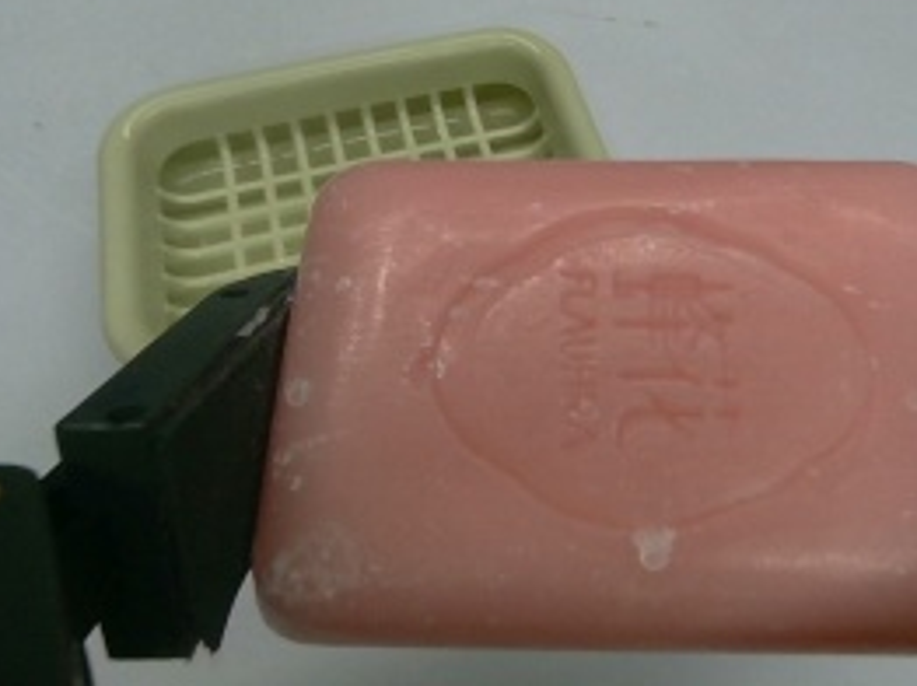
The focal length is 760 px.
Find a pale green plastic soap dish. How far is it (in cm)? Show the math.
Location: (222, 152)
Edges: (102, 243), (553, 52)
Apparent size = sqrt((553 - 102)^2 + (243 - 52)^2) = 490 px
Actual size ≈ 12.2 cm
Depth = focal length * actual size / apparent size = 760 * 12.2 / 490 = 18.9 cm
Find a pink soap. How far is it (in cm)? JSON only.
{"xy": [645, 425], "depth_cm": 7.2}
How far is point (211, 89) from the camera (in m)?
0.197
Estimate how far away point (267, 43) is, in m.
0.250
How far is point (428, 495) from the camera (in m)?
0.070
